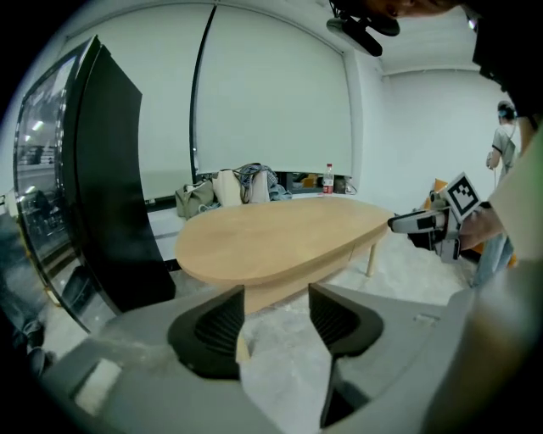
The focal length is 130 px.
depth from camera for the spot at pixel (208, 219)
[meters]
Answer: 0.429 metres
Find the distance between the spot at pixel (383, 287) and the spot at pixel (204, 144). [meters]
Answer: 1.570 metres
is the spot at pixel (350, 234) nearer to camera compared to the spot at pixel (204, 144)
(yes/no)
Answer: yes
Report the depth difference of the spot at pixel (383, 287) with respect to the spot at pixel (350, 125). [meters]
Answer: -0.639 metres
